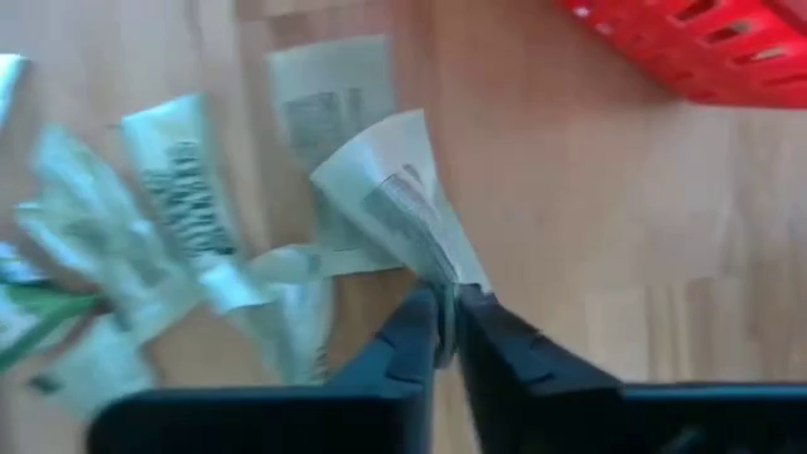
how far ahead along the gripper direction is the packet at pixel (x=85, y=222)
Roughly is fine. Answer: 11 mm
To line the tool tip up with the packet at pixel (x=85, y=222), do you move up or down in the image? Answer: up
Give the straight-line distance between the small square red plastic bin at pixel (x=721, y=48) and the tool tip. Roughly is fine. Answer: 78 mm
Looking at the image, is the packet at pixel (x=85, y=222) situated on the gripper's left or right? Answer: left
